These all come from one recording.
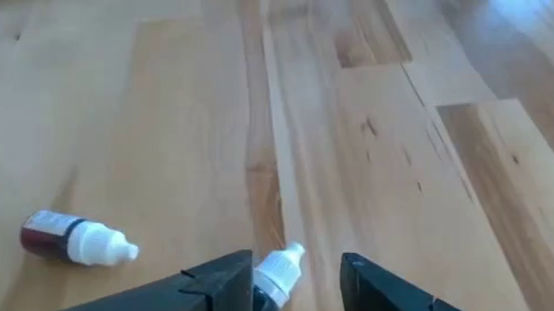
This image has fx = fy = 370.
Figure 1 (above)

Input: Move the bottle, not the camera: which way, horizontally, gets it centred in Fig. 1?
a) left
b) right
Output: b
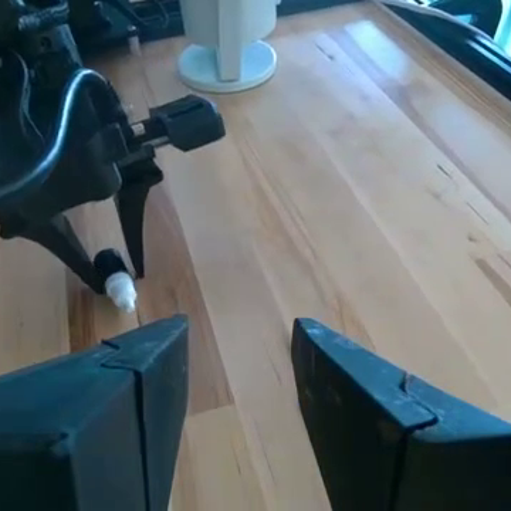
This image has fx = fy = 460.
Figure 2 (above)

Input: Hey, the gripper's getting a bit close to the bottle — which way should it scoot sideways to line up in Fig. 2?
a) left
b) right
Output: a
